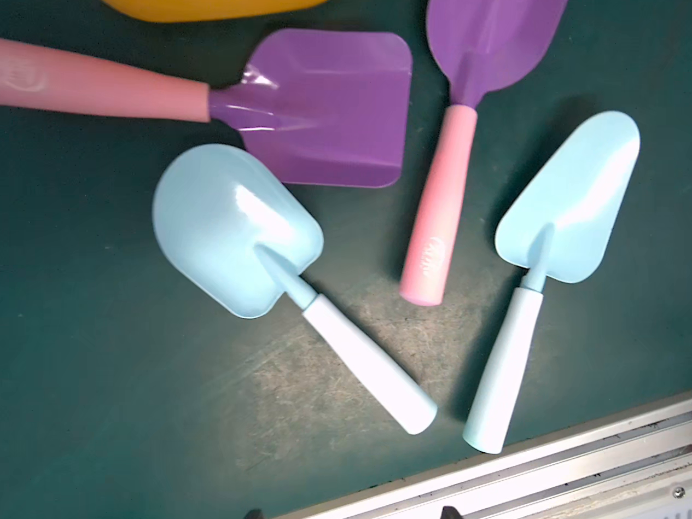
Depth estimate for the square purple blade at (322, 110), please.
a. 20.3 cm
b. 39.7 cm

a

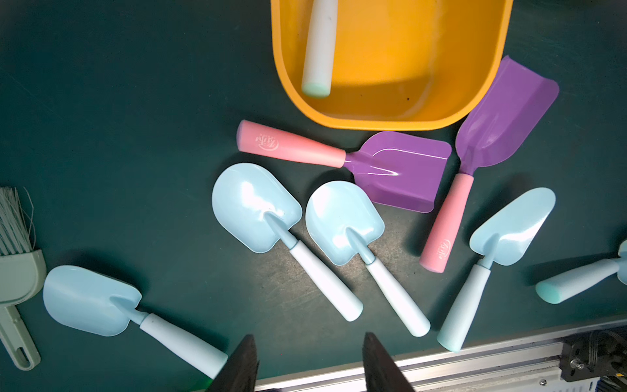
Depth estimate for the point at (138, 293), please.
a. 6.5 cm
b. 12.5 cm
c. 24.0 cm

c

